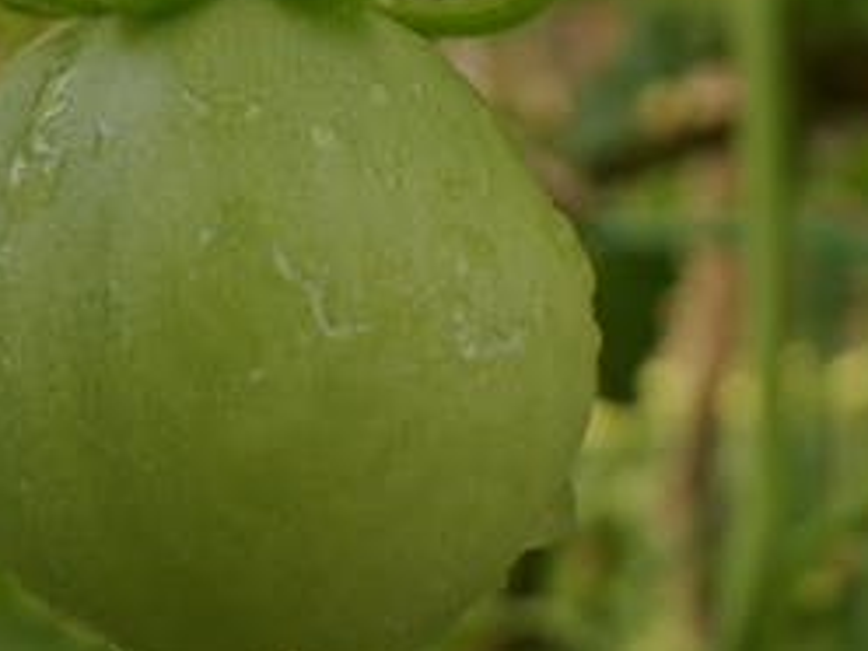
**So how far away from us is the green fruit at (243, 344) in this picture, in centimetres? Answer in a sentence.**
The distance from the camera to the green fruit at (243, 344) is 21.5 centimetres.

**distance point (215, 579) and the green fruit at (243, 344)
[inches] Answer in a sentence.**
The estimated distance from the green fruit at (243, 344) to point (215, 579) is 0.5 inches.

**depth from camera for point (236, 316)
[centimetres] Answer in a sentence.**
Relative to the camera, point (236, 316) sits at a depth of 21.4 centimetres.

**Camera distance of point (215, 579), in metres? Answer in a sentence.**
Looking through the camera, point (215, 579) is about 0.216 metres away.

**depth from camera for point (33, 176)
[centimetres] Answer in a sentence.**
From the viewpoint of this photo, point (33, 176) is 21.5 centimetres away.

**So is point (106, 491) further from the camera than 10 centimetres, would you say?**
Yep.

